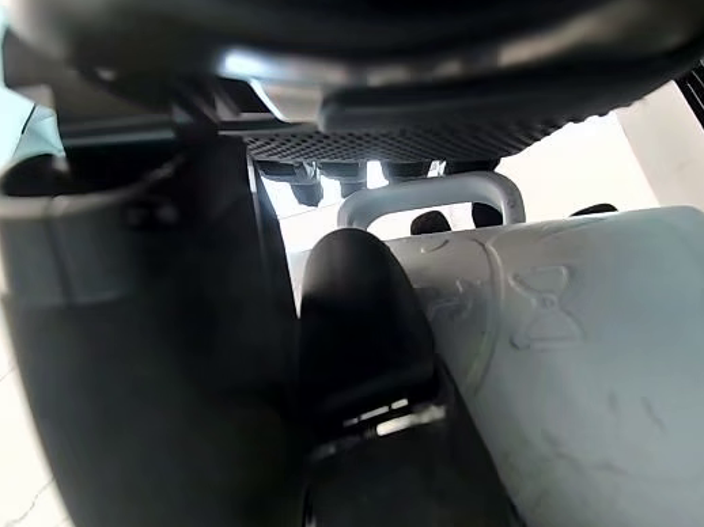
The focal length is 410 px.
Question: the depth at the spot at (669, 245) (centimeters)? Roughly is fine.
Answer: Estimated at 6 cm.

Question: How far back from the lens is the spot at (620, 283) (centimeters)? Roughly is fine.
Answer: I'd estimate 6 cm.

Question: How far into the scene is the spot at (583, 283), counting from the camera (centimeters)? Roughly is fine.
Answer: I'd say 6 cm.

Question: How far off is the spot at (377, 126) from whoever took this picture (centimeters)? Roughly is fine.
Answer: Its depth is about 6 cm.

